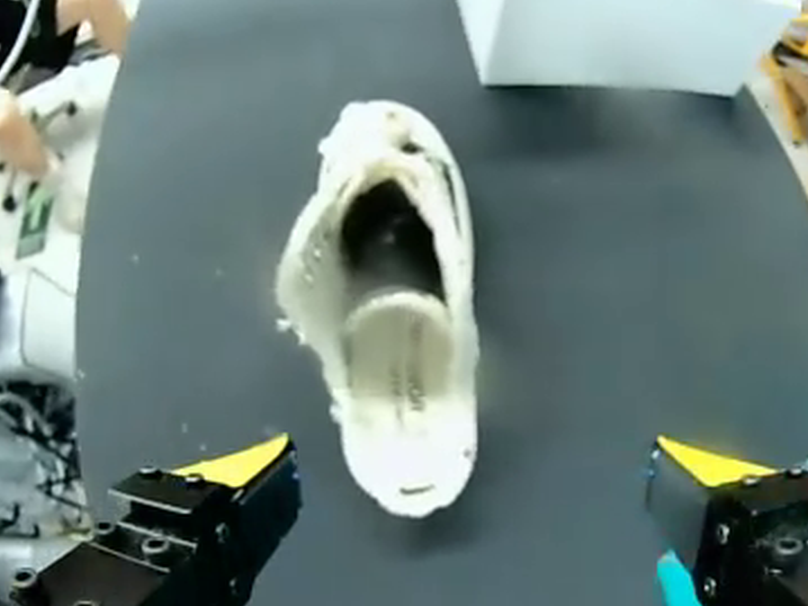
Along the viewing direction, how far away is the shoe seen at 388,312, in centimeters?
Around 23.2 centimeters.
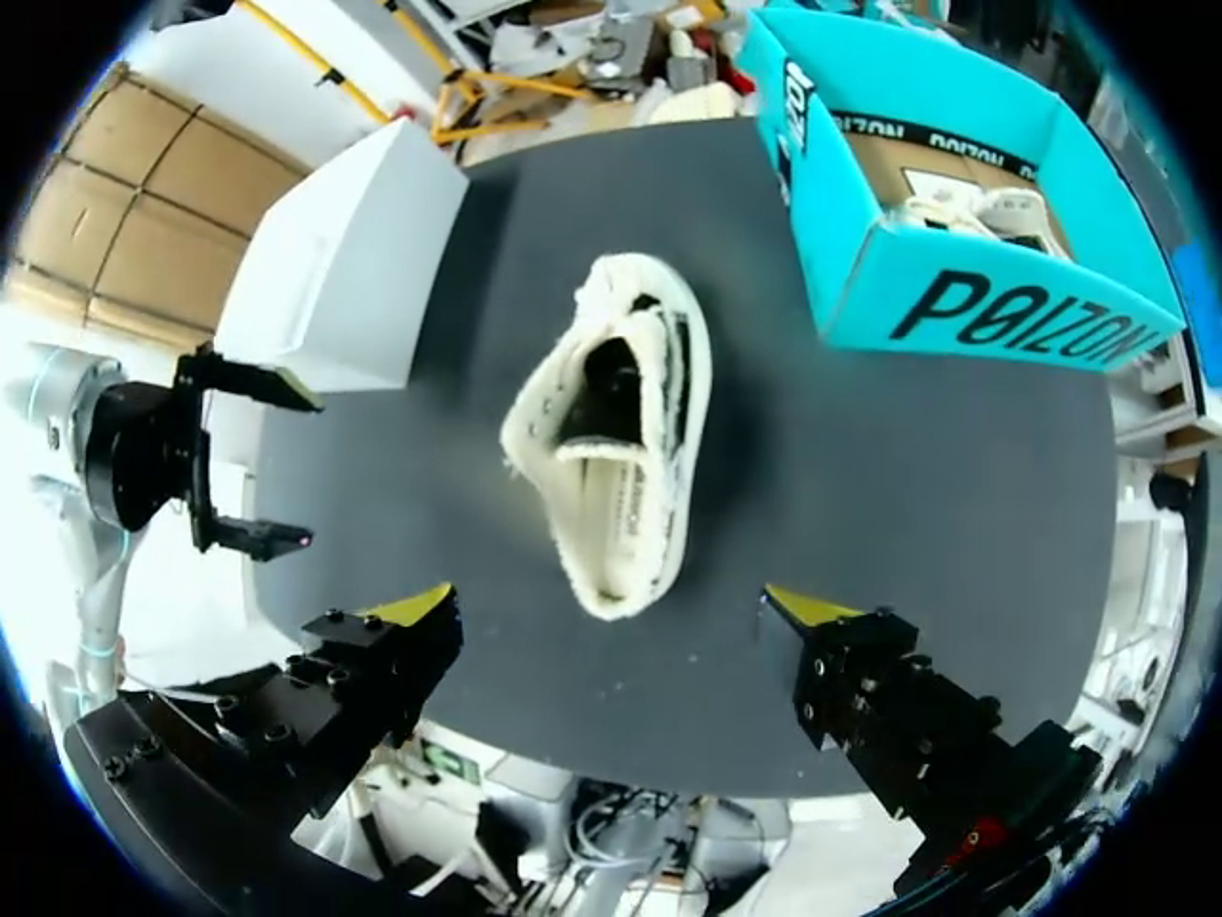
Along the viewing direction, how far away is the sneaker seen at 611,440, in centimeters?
Around 23.1 centimeters.
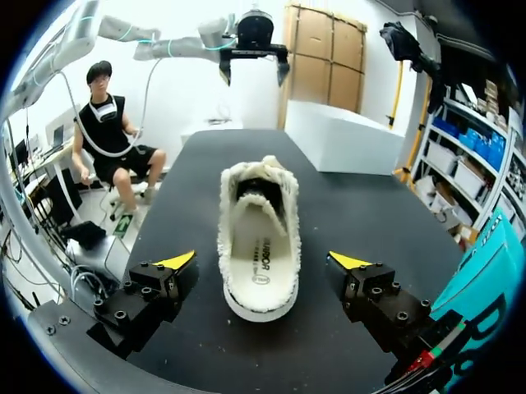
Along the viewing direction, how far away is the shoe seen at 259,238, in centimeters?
Around 20.5 centimeters.
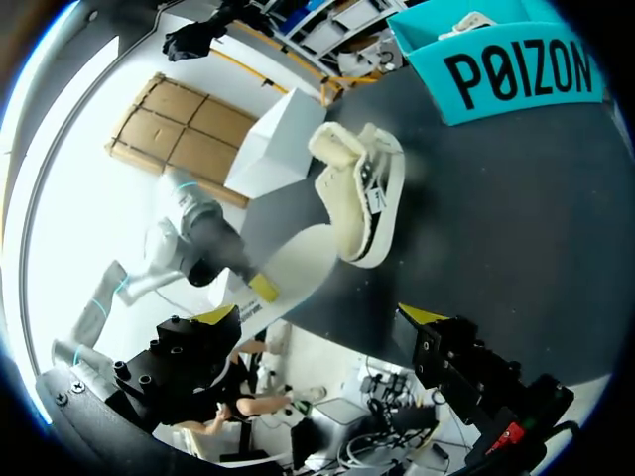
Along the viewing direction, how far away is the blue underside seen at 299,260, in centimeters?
Around 30.3 centimeters.
